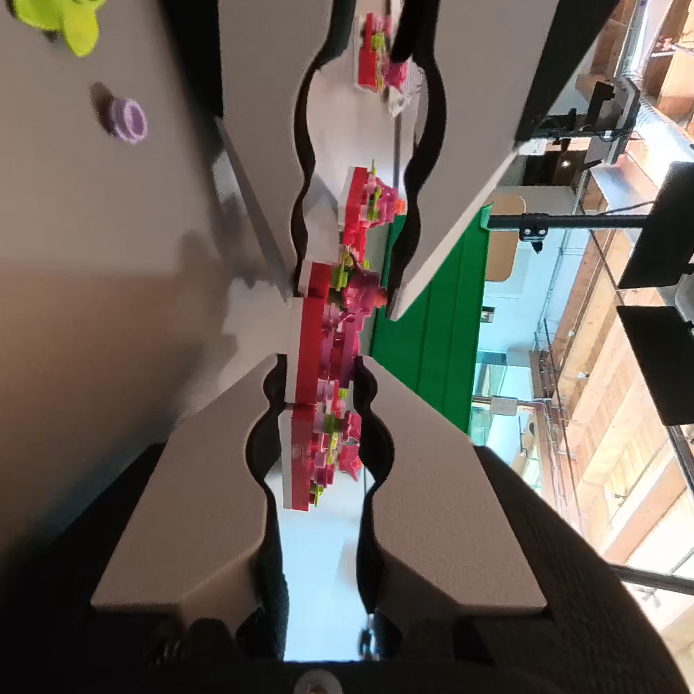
| closer to camera (point (x=14, y=265) vs the green board at (x=436, y=318)) | Point (x=14, y=265). |
| point (x=653, y=632) distance to camera | 6 cm. |
| viewer distance to the lilac round stud at (x=128, y=118) | 9 cm. |
| the green board at (x=436, y=318) / the lilac round stud at (x=128, y=118) distance | 37 cm. |
| point (x=125, y=259) distance from viewpoint | 9 cm. |
| less depth (point (x=467, y=379) vs point (x=418, y=150)) | Point (x=418, y=150). |
